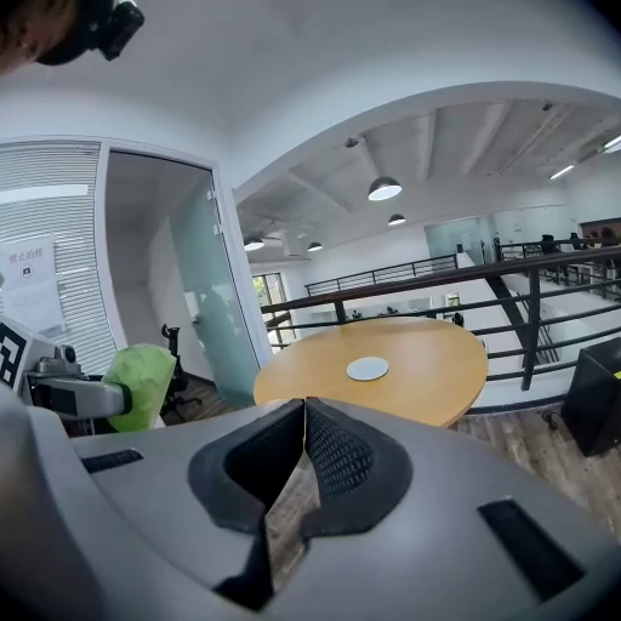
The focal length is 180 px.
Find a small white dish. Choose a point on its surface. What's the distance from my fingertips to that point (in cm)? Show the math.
Where the fingertips would meet: pixel (297, 392), depth ≈ 10.7 cm
Small white dish: pixel (366, 369), depth ≈ 64.2 cm
Forward = object depth − fingertip depth = 64.2 − 10.7 = 53.5 cm
Right of the fingertips ≈ 22.1 cm
Down from the fingertips ≈ 18.0 cm
Distance = √(forward² + right² + down²) = √(53.5² + 22.1² + 18.0²) = 60.6 cm
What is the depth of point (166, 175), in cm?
121.0
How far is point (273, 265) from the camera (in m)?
6.57
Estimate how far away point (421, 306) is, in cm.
592.2
